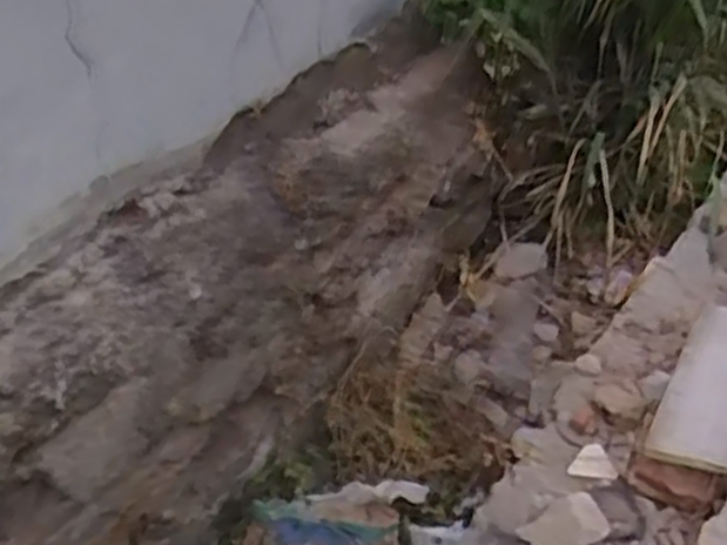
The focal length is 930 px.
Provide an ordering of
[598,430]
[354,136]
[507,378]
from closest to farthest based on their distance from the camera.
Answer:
1. [598,430]
2. [354,136]
3. [507,378]

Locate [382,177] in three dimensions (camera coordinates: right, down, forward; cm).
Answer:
(4.6, -23.1, 227.8)

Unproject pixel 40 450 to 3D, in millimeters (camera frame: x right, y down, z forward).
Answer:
(-556, 306, 1609)

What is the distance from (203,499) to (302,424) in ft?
1.016

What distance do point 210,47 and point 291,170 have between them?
1.205 feet

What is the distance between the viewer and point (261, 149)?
1987 millimetres

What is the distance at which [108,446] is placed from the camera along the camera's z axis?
1731mm

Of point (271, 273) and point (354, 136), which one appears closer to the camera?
point (271, 273)

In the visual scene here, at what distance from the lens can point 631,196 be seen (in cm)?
276.2

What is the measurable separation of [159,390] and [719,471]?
1.015 metres

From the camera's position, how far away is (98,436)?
1.702 meters

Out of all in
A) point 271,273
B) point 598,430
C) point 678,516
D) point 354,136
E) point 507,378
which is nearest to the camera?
point 678,516

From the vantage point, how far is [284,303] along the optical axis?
2.091 metres

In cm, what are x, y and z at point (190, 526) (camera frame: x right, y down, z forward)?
(-37.6, 55.4, 203.4)

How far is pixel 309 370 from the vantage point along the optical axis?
226.2cm

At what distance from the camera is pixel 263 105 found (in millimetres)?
1969

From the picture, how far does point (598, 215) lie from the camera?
276.5 cm

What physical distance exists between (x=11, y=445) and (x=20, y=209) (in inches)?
15.34

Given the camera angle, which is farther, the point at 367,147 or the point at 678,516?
the point at 367,147

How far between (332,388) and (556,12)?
1128mm

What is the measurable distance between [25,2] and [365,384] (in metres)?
1.281

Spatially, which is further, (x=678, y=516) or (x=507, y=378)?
(x=507, y=378)

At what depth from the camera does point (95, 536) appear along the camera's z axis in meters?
1.748
